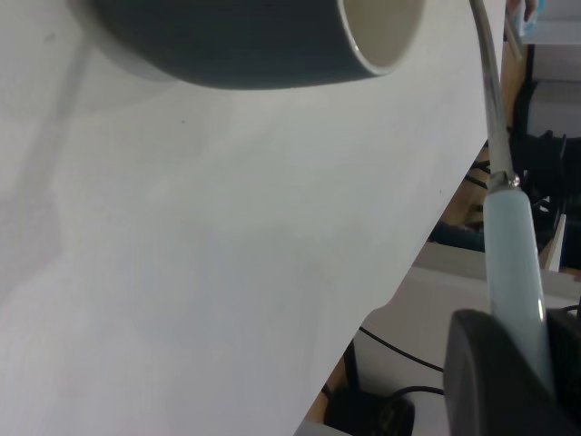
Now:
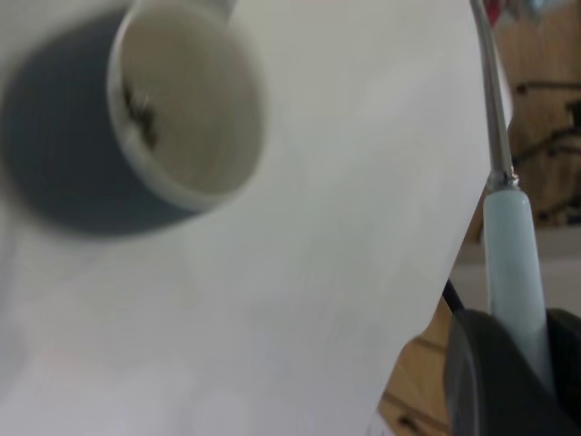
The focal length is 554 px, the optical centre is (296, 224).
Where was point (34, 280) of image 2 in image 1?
[53, 99]
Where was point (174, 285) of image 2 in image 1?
[198, 172]
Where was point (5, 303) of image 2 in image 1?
[10, 116]
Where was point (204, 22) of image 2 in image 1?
out of view
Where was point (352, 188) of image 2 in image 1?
[374, 135]
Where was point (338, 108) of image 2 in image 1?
hidden
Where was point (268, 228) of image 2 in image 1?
[298, 145]
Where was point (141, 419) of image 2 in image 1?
[120, 320]
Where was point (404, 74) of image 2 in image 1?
[443, 35]
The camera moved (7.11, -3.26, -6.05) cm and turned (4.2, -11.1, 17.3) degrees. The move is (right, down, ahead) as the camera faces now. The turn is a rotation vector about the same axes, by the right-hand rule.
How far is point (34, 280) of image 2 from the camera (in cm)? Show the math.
Same point in image 1: (53, 99)
Lens distortion: small
Without the rotation = (53, 99) rotated by (-4.2, 11.1, -17.3) degrees = (155, 204)
Shift in x = 155 - 34 = 121 px
Pixels from centre = 155 - 296 = -141 px
Depth = (focal length × move right - pixels from centre × move ahead) / shift = (554 × 7.11 - (-141) × (-6.05)) / 121 = (3938.94 - 853.05) / 121 = 3085.89 / 121 = 25.5 cm
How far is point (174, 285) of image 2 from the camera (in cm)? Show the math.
Same point in image 1: (198, 172)
Lens distortion: small
Without the rotation = (198, 172) rotated by (-4.2, 11.1, -17.3) degrees = (300, 228)
Shift in x = 300 - 174 = 126 px
Pixels from centre = 300 - 296 = 4 px
Depth = (focal length × move right - pixels from centre × move ahead) / shift = (554 × 7.11 - 4 × (-6.05)) / 126 = (3938.94 - (-24.2)) / 126 = 3963.14 / 126 = 31.5 cm
